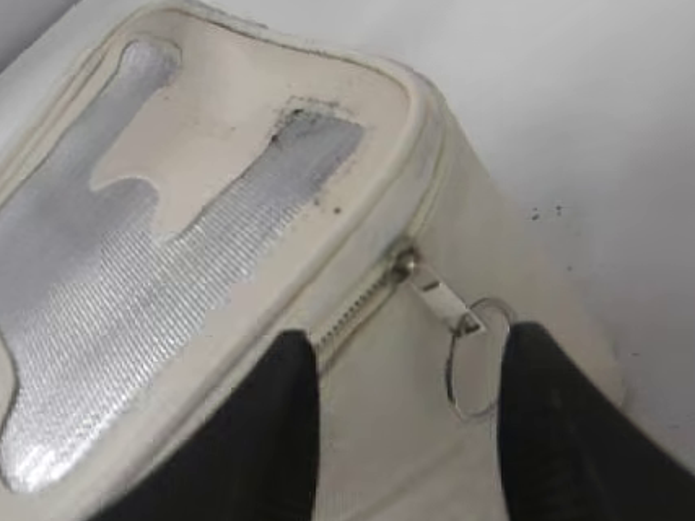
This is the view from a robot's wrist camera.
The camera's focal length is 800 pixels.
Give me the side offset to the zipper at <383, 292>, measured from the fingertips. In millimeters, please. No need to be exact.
5 millimeters left.
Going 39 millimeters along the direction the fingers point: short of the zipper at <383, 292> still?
Yes.
